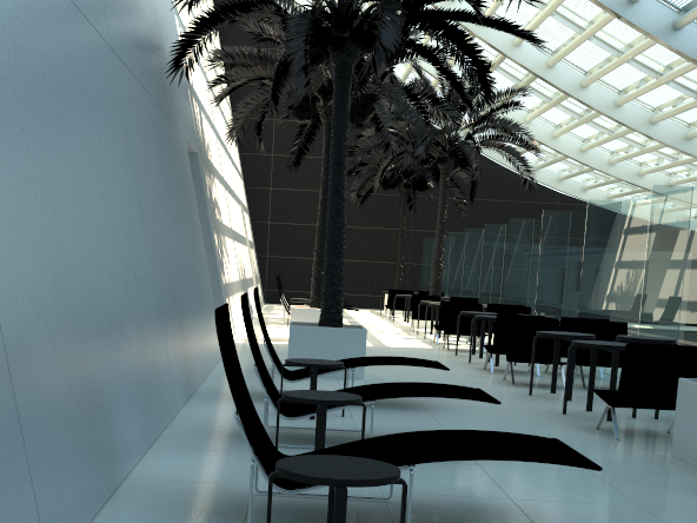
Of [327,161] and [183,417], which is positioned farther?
[327,161]

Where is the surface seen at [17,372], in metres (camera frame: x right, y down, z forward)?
(-1.44, 0.48, 4.37)

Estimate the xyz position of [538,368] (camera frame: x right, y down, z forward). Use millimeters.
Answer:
(2787, 1580, 15221)

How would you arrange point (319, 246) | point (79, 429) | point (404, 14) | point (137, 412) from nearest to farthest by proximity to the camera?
point (79, 429) < point (137, 412) < point (404, 14) < point (319, 246)

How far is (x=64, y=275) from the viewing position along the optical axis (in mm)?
5662

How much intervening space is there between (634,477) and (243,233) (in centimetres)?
2314

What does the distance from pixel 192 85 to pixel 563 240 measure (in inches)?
287

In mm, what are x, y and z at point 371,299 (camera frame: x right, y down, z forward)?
(837, 1455, 38463)

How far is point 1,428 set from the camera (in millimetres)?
4002

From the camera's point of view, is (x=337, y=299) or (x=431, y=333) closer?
(x=337, y=299)

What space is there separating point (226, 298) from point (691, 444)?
37.1 feet

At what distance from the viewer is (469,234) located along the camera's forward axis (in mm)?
27548

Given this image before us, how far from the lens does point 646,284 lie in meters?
13.4

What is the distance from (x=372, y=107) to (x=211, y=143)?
4.26 metres

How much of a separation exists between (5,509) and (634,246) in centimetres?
1287

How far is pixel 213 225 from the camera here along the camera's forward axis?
60.0 feet

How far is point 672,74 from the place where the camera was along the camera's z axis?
73.2ft

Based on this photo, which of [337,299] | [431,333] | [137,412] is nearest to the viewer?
[137,412]

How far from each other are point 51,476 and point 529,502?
3123 mm

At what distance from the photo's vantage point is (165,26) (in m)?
15.5

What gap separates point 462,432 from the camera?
239 inches

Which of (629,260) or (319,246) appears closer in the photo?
(629,260)

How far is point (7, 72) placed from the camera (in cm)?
527
